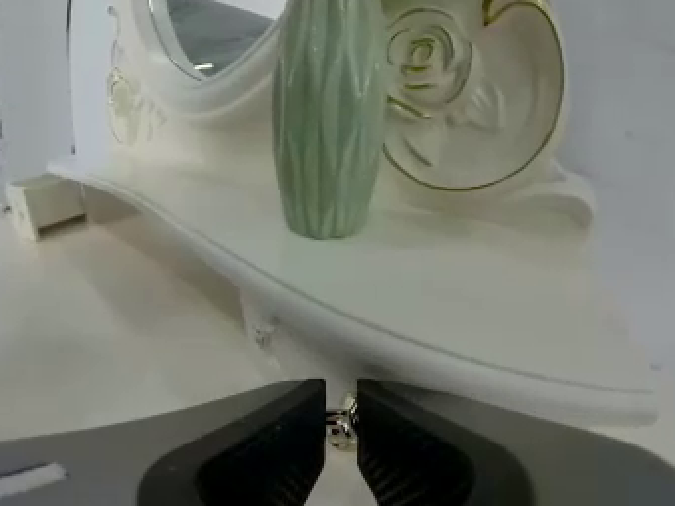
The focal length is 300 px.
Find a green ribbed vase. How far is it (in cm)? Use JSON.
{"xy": [326, 102], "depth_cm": 10.9}
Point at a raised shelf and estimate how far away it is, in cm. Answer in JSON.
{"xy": [461, 290], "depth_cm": 10.8}
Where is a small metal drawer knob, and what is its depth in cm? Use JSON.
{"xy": [338, 425], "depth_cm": 9.8}
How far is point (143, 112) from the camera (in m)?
0.387
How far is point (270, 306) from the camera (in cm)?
10.5
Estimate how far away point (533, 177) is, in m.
0.153
